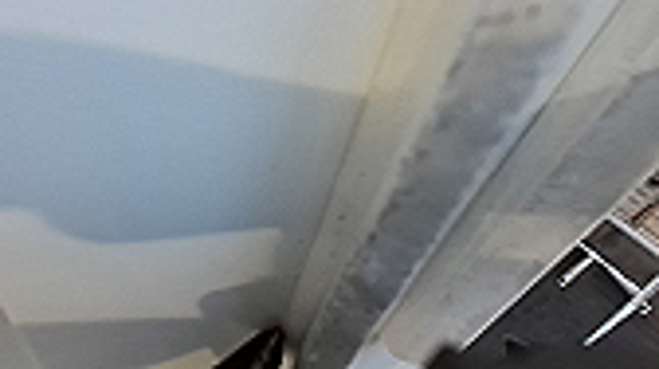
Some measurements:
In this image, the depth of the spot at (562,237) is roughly 125 mm.
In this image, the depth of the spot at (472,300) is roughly 151 mm.
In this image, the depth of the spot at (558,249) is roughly 128 mm.
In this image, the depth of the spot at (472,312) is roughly 154 mm.
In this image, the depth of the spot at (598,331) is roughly 1482 mm.
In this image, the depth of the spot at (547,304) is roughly 1534 mm.
